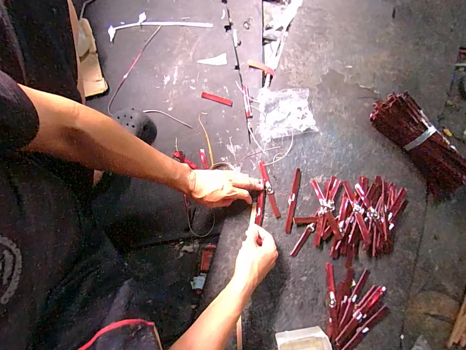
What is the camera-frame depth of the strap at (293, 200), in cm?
57.3
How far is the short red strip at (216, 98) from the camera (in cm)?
62.6
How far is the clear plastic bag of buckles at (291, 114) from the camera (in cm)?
60.9
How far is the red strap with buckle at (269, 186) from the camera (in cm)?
57.4
